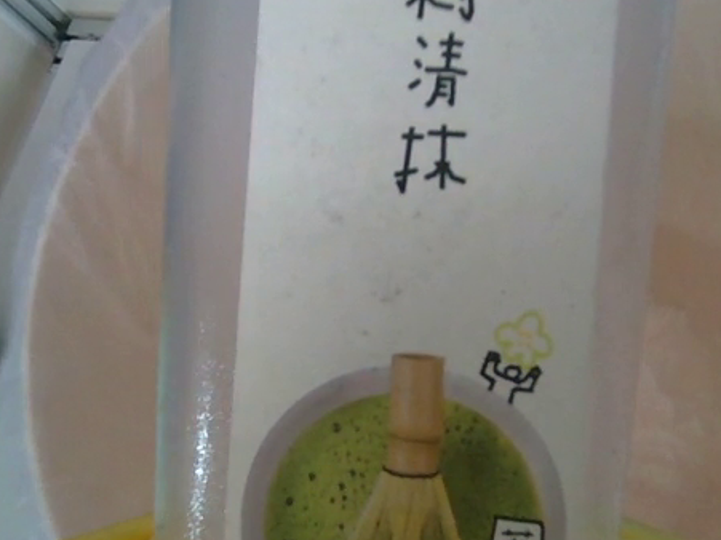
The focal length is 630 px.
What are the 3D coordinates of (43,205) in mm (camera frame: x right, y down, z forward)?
(-93, -19, 185)

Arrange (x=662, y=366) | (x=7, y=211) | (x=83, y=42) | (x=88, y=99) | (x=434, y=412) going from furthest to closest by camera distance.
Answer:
(x=83, y=42) → (x=7, y=211) → (x=662, y=366) → (x=88, y=99) → (x=434, y=412)

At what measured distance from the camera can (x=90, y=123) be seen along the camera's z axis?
192 mm

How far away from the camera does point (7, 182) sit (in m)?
0.640

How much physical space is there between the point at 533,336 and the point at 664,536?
0.043 meters

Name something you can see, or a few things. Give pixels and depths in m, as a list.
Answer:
- frosted bottle (408, 248): 0.056 m

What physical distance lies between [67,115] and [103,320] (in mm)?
63

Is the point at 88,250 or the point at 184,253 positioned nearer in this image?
the point at 184,253

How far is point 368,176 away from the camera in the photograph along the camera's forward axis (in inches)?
2.24

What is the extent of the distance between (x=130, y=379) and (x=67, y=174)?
2.65 inches

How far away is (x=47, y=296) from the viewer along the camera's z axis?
181 mm

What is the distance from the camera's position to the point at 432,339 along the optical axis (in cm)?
5.5

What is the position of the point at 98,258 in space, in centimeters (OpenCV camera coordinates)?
(-8.3, -0.4, 19.9)

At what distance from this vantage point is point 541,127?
0.057 metres

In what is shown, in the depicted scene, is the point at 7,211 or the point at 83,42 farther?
the point at 83,42

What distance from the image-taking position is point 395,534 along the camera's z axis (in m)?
0.054

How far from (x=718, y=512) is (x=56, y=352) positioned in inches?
12.89

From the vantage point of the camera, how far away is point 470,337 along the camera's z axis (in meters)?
0.055
